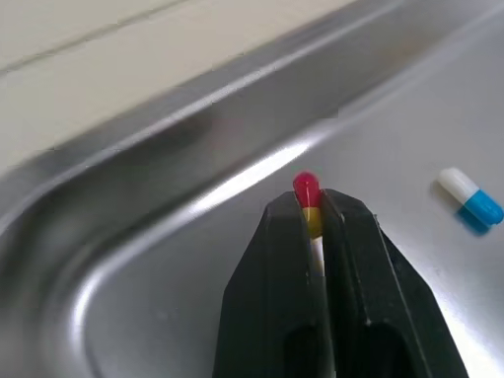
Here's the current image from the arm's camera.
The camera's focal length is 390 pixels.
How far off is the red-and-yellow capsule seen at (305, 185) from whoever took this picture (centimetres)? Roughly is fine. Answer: 11 cm
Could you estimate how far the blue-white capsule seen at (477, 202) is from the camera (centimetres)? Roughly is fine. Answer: 13 cm
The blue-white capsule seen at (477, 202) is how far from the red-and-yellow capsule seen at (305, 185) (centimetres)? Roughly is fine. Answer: 6 cm
